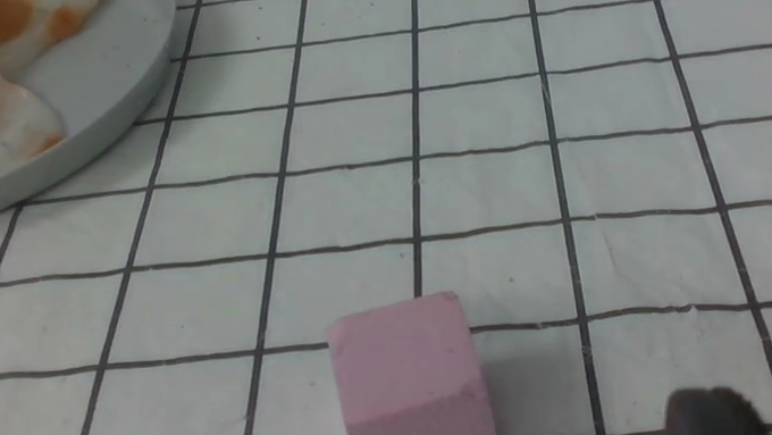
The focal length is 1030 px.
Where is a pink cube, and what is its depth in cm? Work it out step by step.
Position in the image: (403, 353)
Edge pixels: (343, 413), (482, 378)
Span in pixels = √((482 − 343)² + (413 − 378)²) = 143 px
Physical span ≈ 3.4 cm
Depth = focal length × physical span ÷ span in pixels = 1030 × 3.4 ÷ 143 = 24.5 cm
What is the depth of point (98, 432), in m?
0.294
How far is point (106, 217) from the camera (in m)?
0.361
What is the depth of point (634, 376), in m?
0.280
